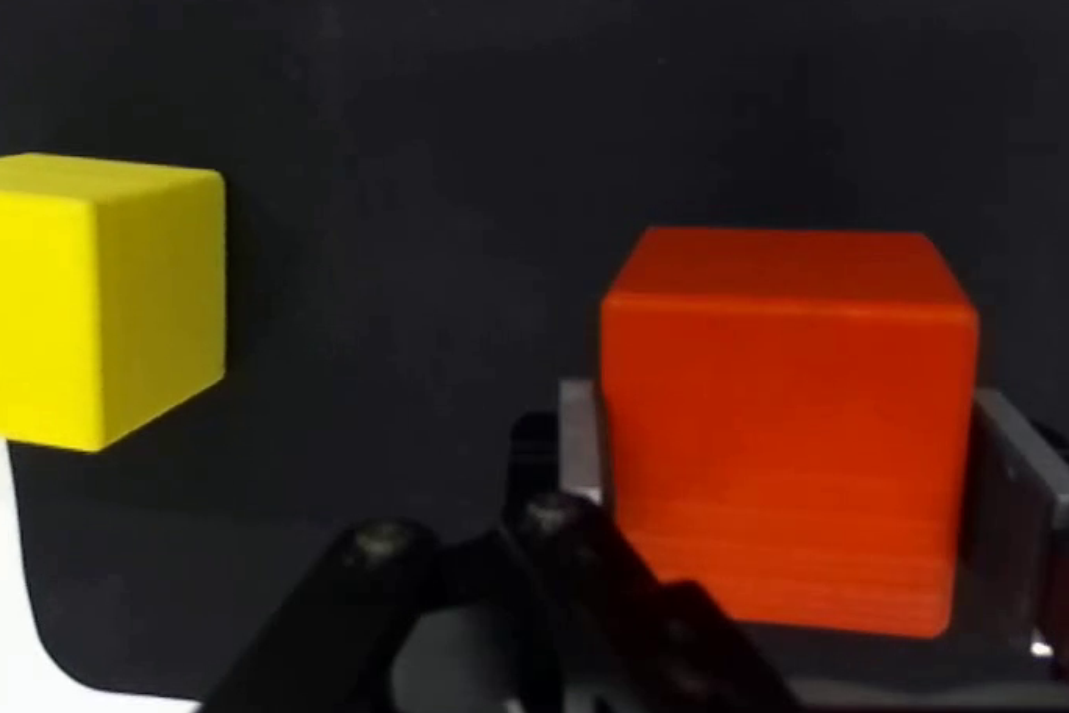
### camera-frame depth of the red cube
About 16.0 centimetres from the camera.

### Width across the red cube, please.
About 5.0 centimetres, judging by the image.

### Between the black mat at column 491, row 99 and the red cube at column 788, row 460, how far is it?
Close to 11.5 centimetres.

